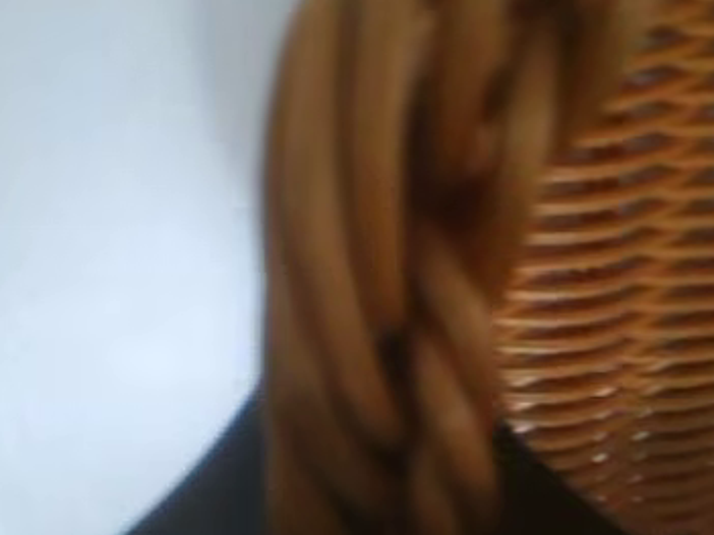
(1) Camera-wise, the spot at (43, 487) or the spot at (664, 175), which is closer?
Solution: the spot at (664, 175)
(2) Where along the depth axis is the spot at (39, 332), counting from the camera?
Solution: 0.204 m
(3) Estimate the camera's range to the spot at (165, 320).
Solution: 0.208 m
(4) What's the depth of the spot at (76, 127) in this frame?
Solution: 0.184 m
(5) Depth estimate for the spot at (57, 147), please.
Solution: 0.185 m
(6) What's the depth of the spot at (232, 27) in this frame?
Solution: 0.181 m
